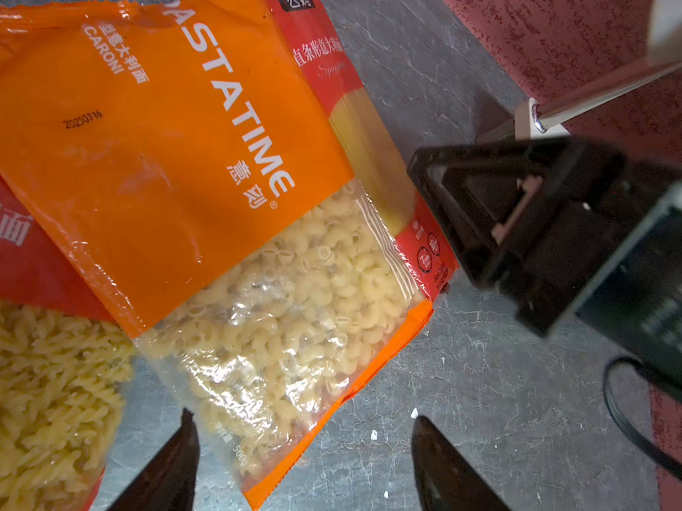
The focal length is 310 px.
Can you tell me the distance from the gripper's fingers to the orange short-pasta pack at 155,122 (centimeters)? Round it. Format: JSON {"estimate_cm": 15}
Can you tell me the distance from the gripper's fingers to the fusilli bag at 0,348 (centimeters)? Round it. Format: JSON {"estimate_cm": 13}
